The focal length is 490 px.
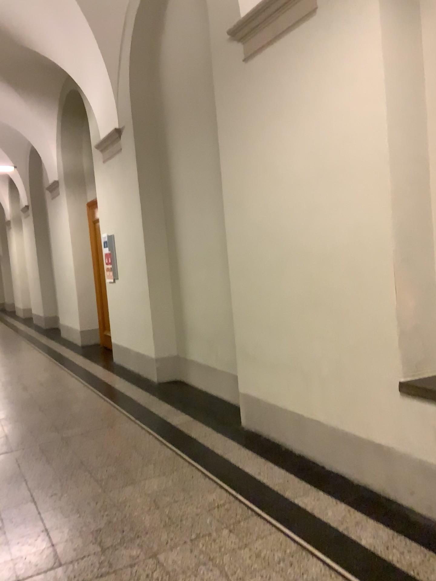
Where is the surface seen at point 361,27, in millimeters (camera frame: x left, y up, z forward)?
(-758, 1353, 2553)

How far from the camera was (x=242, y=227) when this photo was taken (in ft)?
12.2

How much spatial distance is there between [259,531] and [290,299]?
1.45 m

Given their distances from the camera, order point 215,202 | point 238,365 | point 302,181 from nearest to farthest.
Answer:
point 302,181
point 238,365
point 215,202

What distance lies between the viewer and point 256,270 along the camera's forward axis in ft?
11.9

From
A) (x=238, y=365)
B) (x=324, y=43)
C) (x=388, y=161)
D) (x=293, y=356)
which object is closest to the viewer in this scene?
(x=388, y=161)

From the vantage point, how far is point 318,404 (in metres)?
3.18

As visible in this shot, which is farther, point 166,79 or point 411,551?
point 166,79

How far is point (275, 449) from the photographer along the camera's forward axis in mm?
3494

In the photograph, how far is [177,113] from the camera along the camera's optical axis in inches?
193

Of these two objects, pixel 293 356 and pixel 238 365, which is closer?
pixel 293 356

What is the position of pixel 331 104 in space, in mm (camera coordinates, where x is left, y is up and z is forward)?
(-659, 1034, 2789)

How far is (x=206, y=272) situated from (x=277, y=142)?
1809 mm

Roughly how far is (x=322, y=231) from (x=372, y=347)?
0.75m

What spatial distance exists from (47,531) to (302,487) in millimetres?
1458

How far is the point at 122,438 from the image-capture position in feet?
12.9

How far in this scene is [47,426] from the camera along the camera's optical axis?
14.3 ft

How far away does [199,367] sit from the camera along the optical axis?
4965mm

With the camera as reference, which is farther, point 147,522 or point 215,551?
point 147,522

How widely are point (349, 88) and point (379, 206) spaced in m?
0.68

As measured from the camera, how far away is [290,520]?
2568 millimetres

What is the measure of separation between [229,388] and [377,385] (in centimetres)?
217

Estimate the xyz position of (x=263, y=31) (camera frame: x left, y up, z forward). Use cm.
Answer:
(-31, 169, 324)
